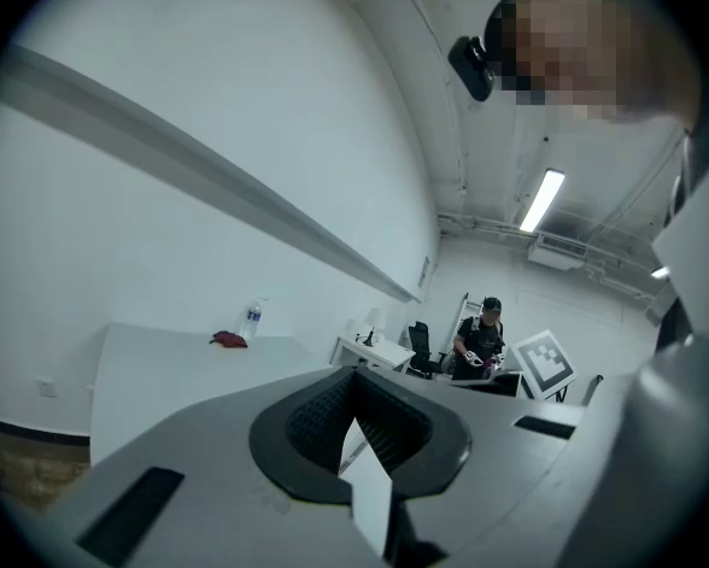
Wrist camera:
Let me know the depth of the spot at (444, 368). 252.1 centimetres
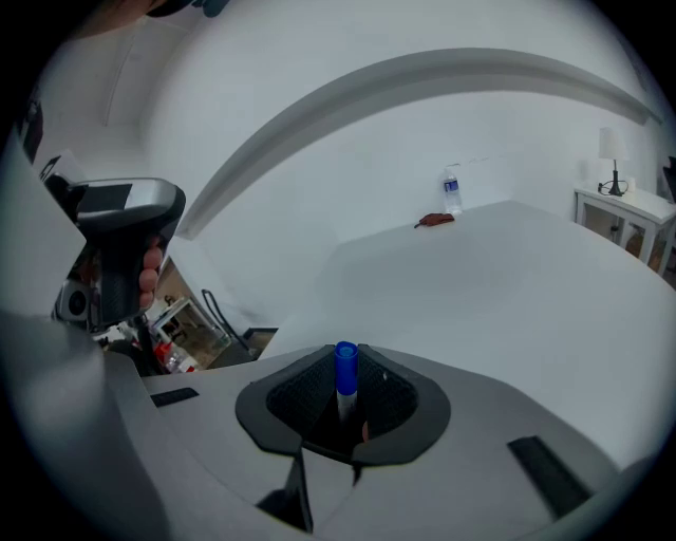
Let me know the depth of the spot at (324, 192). 77.3 centimetres
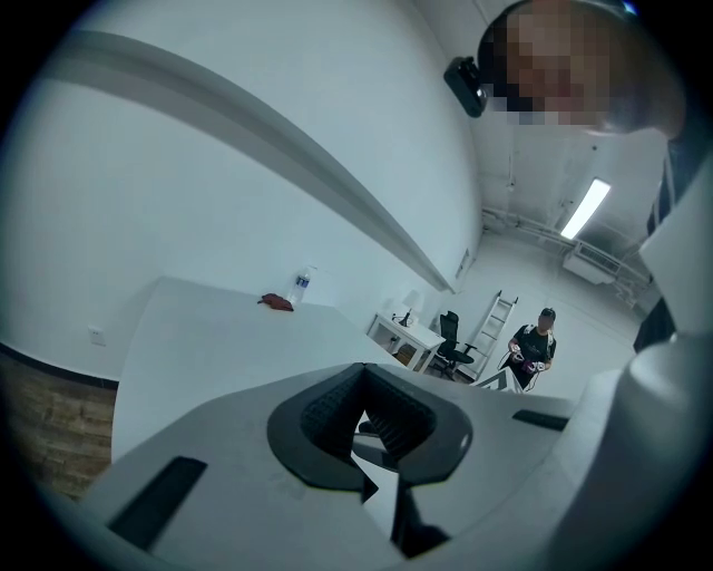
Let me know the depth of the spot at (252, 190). 54.7 centimetres
